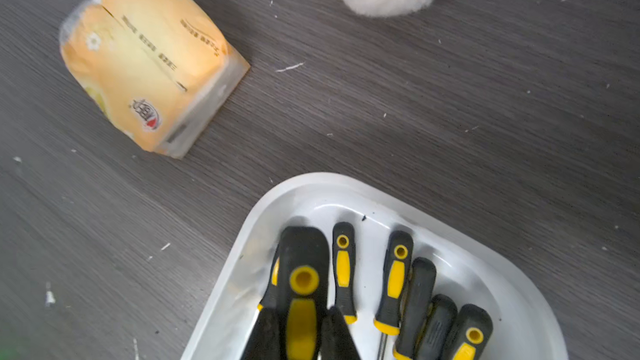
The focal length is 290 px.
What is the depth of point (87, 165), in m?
0.270
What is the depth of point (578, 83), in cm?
18.8
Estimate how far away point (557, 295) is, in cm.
17.9
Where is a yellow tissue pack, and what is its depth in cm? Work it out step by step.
Position in the image: (149, 56)
Endpoints: (84, 2), (214, 114)
Size in the image = √((214 − 84)² + (114 − 2)²) = 172 px
Real size ≈ 13.4 cm
Depth = focal length × real size ÷ size in the image = 290 × 13.4 ÷ 172 = 22.6 cm
